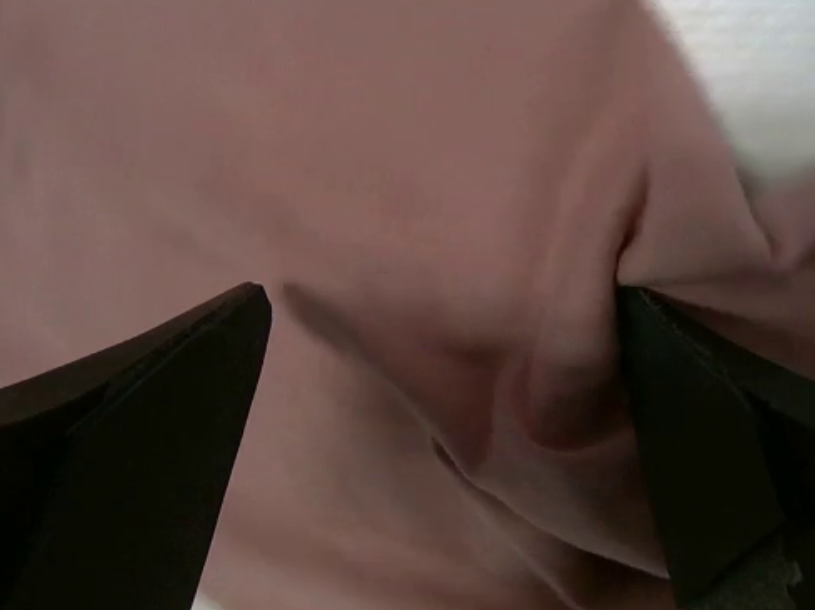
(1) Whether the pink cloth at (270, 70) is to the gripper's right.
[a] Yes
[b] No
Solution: b
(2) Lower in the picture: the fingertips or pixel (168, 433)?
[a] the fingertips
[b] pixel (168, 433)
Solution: b
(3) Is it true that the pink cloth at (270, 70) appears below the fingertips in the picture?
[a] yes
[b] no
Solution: b
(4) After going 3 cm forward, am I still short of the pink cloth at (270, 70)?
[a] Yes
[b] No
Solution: a
